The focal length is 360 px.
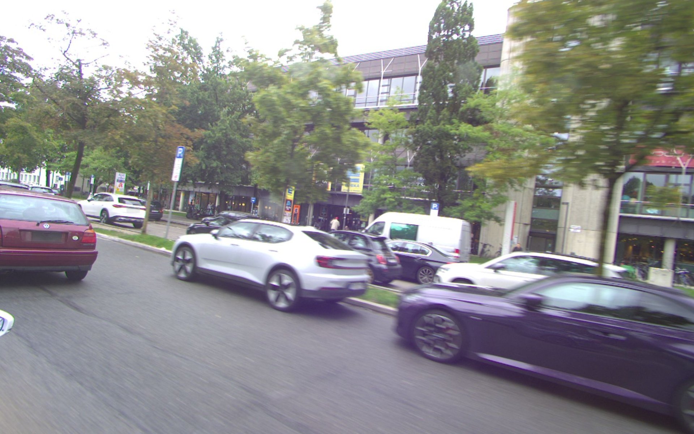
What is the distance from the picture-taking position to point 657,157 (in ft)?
19.2

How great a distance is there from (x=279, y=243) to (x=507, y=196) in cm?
2126

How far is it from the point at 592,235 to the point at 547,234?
303 cm

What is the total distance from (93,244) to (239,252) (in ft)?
7.49

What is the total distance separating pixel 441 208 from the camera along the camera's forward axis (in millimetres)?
25741

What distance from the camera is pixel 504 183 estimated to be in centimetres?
749

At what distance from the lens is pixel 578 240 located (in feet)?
86.1

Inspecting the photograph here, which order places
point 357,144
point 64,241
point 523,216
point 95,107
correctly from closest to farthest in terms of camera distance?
point 64,241 < point 357,144 < point 95,107 < point 523,216

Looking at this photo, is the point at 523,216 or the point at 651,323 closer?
the point at 651,323

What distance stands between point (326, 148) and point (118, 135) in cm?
999

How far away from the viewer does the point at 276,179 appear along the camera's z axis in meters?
10.9

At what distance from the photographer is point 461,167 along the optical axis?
87.9 ft

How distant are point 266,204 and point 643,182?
37472 millimetres

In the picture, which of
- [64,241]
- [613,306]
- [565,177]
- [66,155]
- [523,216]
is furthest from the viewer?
[66,155]

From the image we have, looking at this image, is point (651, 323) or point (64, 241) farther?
point (64, 241)

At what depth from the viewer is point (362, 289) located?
6.59m

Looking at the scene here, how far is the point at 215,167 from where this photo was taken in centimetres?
2877

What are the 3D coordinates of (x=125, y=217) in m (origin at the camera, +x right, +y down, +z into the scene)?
(-11.39, -0.48, 18.19)

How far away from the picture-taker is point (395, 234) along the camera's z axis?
644 inches

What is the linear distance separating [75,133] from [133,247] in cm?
817

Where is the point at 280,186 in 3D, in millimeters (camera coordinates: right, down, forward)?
(-2064, -1182, 10784)

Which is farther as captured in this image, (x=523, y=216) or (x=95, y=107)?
(x=523, y=216)

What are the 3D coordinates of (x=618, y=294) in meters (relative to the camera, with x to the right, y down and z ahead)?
(3.55, 0.85, 4.70)
